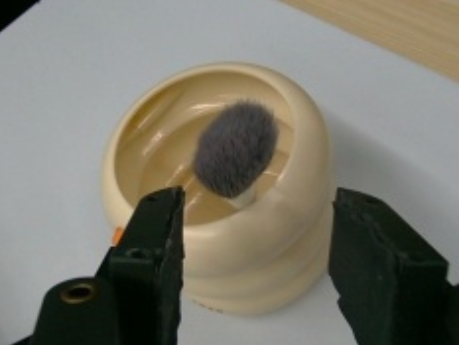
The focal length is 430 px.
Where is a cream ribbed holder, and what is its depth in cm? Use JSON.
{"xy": [257, 251], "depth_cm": 16.3}
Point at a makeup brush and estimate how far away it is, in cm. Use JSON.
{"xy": [233, 150], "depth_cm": 11.4}
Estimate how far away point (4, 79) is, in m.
0.407
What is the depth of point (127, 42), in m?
0.381
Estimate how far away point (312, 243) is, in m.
0.187
